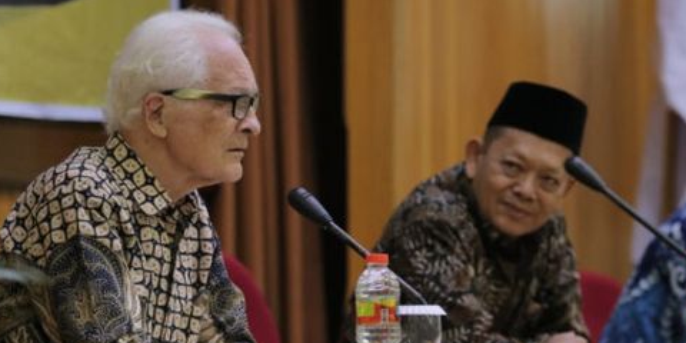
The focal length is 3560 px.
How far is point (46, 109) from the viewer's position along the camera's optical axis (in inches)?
326

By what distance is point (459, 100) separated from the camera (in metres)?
9.69

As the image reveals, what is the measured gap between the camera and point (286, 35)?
917cm

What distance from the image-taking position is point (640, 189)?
11056 millimetres

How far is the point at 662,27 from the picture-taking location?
10950 mm

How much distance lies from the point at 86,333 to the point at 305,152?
4.21 metres

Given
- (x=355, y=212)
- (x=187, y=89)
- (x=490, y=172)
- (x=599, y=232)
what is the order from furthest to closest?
(x=599, y=232) > (x=355, y=212) > (x=490, y=172) > (x=187, y=89)

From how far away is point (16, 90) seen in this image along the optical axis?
817 cm

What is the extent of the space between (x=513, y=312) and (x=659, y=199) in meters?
3.23

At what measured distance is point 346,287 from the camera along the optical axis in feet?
31.0

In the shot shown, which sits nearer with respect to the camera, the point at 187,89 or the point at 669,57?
the point at 187,89

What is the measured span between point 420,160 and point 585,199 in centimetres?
143

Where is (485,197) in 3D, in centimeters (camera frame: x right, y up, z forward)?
(31, -6, 774)

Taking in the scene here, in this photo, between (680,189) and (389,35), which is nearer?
(389,35)

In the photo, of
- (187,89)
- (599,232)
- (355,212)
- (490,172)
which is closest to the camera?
(187,89)

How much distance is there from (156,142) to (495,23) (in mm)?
4317

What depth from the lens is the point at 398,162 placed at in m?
9.26

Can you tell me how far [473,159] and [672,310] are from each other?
94 centimetres

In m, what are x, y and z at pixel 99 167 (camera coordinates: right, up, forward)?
(-0.38, 0.01, 5.61)

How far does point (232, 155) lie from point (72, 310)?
71 cm

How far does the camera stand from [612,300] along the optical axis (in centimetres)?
911

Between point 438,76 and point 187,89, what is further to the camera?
point 438,76

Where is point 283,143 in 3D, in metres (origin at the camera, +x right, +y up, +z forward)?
(-0.15, 0.07, 9.16)
